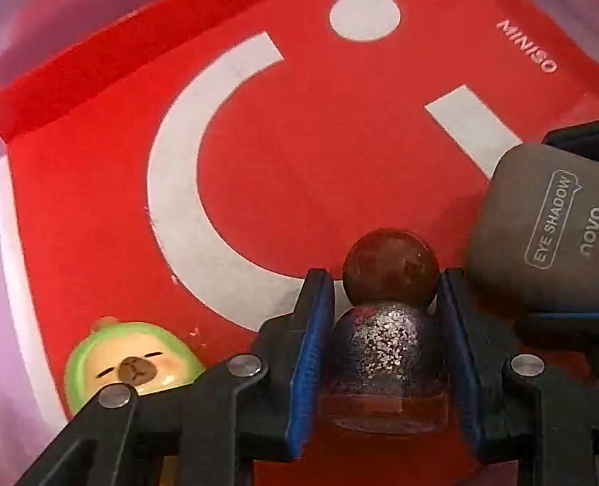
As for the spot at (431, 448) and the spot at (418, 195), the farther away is the spot at (418, 195).
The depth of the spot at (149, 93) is 7 inches.
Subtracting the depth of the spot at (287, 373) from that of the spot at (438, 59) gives 3 inches.
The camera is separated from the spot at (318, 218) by 6 inches.
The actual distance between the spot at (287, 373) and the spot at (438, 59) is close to 6 inches.
